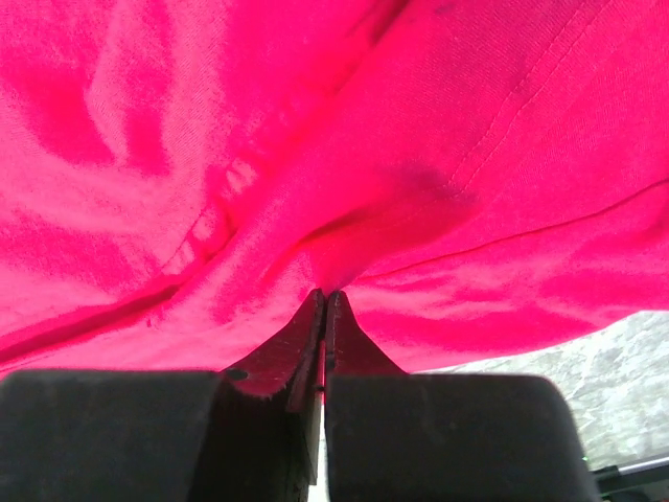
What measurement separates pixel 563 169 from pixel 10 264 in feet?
0.72

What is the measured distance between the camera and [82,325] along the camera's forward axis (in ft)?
0.63

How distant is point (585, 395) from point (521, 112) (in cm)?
20.1

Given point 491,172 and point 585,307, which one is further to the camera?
point 585,307

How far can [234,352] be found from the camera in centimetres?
21.0

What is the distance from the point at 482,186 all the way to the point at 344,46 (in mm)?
71

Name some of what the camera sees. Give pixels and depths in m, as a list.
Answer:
- red cloth [315,137]: 0.140 m

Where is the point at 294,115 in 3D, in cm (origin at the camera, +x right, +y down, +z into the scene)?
(-1.6, -4.5, 13.8)

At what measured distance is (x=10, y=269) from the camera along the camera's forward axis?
16.7 cm

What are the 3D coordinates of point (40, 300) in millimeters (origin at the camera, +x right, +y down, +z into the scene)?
(-134, 23, 181)

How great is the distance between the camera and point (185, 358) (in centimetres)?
21.3

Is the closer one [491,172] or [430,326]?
[491,172]

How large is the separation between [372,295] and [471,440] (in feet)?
0.51

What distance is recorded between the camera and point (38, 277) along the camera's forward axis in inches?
6.71

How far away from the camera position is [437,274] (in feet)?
0.58

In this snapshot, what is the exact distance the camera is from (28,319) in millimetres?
189

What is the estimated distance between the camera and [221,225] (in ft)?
0.53

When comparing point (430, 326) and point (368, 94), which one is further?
point (430, 326)
